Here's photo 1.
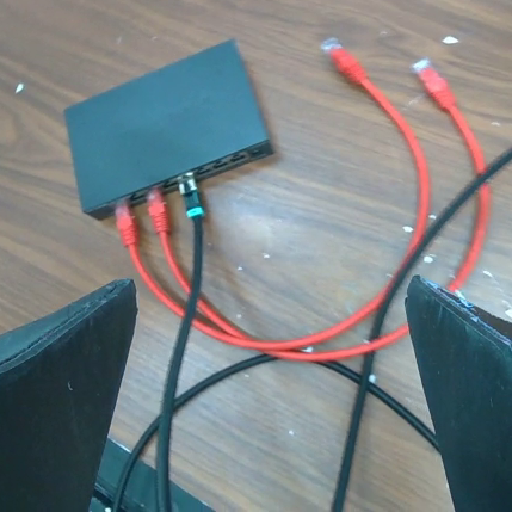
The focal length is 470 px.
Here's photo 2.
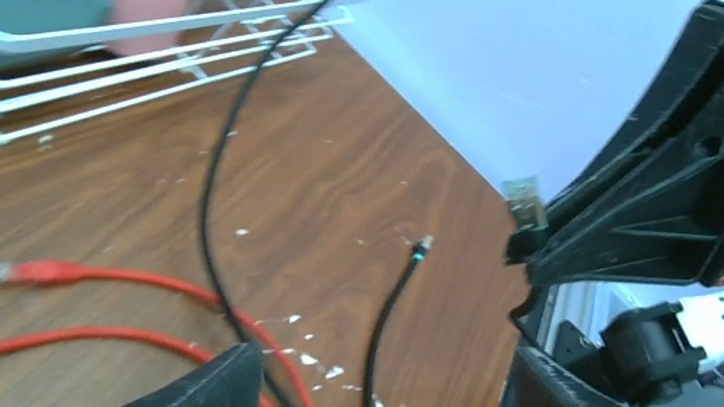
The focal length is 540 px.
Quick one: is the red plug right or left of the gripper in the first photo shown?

right

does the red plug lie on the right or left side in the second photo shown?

left

